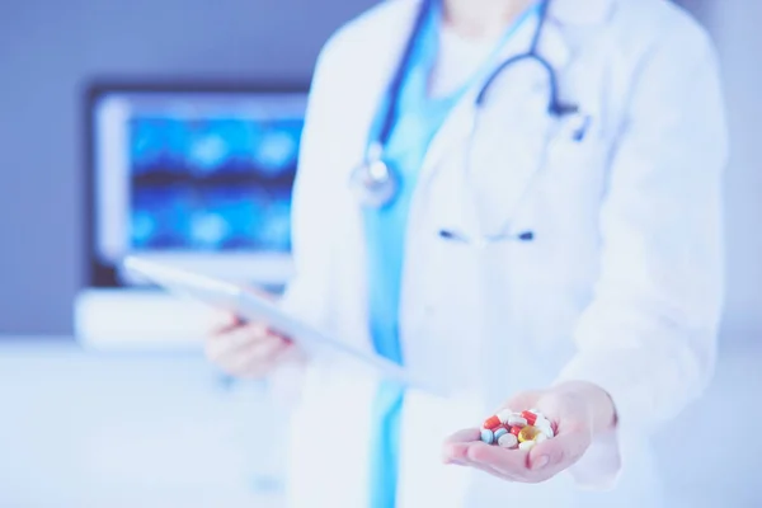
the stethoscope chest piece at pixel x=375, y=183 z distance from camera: 1.3 metres
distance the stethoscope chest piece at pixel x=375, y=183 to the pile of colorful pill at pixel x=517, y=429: 0.3 metres
